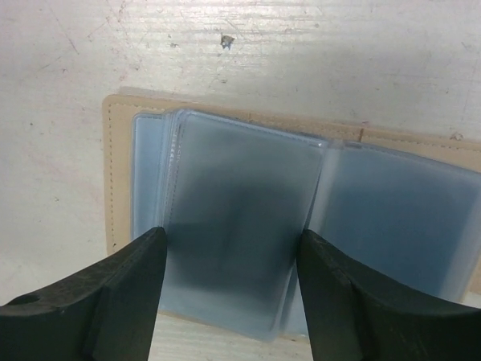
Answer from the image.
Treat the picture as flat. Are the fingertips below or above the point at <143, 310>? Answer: Above.
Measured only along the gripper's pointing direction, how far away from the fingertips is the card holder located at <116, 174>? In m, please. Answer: 0.024 m forward.
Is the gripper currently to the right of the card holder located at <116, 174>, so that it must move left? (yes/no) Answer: yes
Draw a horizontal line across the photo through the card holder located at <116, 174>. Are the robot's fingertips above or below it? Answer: Below.
